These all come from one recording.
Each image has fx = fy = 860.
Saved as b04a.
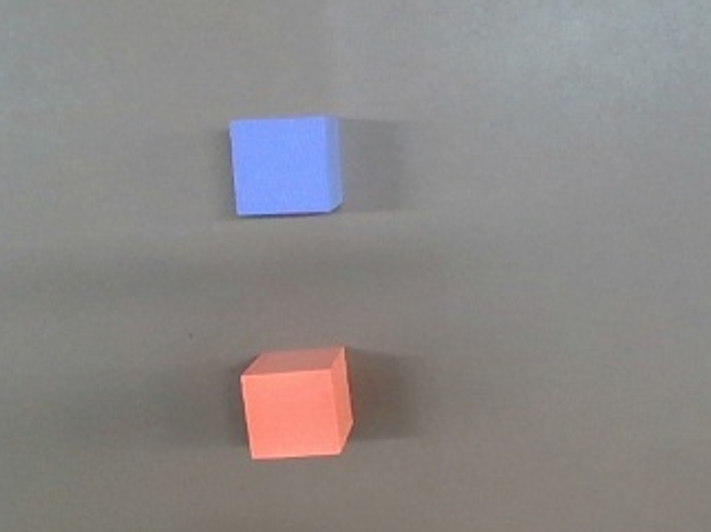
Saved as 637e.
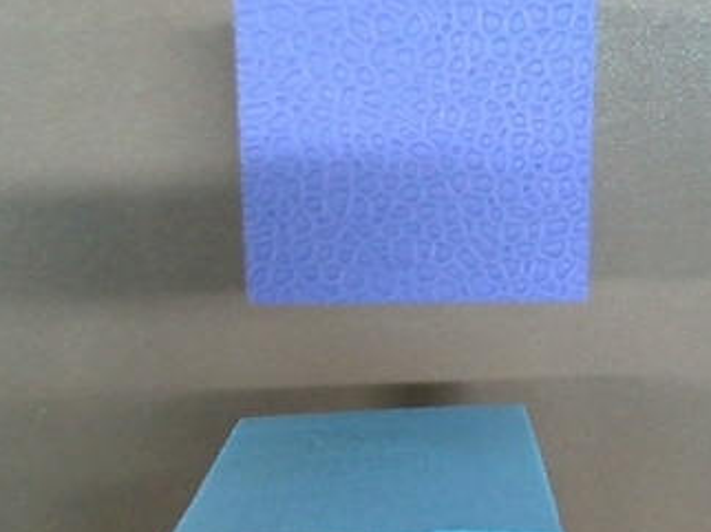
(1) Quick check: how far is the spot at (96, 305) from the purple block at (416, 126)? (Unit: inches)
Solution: 4.3
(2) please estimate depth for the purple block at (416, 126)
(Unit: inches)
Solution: 5.2
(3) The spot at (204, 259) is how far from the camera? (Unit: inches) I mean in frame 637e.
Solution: 8.1
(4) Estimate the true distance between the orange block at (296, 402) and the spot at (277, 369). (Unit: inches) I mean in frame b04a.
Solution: 1.1
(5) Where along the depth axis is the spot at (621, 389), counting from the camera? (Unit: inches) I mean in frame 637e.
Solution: 7.9
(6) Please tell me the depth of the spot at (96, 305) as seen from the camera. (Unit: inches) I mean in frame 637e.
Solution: 8.3
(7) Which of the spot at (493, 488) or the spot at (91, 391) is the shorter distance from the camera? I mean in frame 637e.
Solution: spot at (493, 488)
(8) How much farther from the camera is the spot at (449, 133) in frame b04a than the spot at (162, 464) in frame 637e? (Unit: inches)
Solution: 14.7
